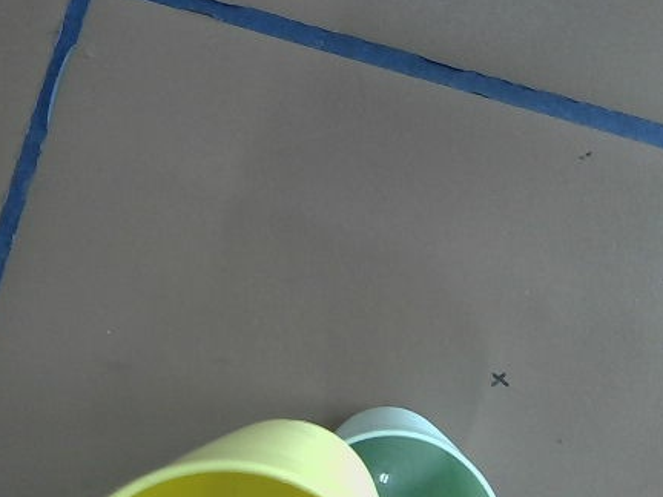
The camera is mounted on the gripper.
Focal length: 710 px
1. How far does point (421, 158) lie from the point of view of this shot? Reply in plain English.
12.5 inches from the camera.
2. What's the distance to point (442, 186) from the camera position? Reply in plain English.
It's roughly 12.5 inches from the lens.
3. What's the camera depth reading for point (631, 270)? Reply in plain English.
12.3 inches from the camera.
4. Depth to point (17, 488), please. Reply in plain English.
The depth is 13.0 inches.
5. Work out how far point (442, 186) is from point (396, 233). Reply in plain English.
It's about 1.2 inches.
6. How far is point (166, 194) from where the picture was taken? Reply in plain English.
Maybe 12.8 inches.
7. What distance is there between point (166, 194) and point (631, 270)? Reply in plain English.
roughly 8.3 inches
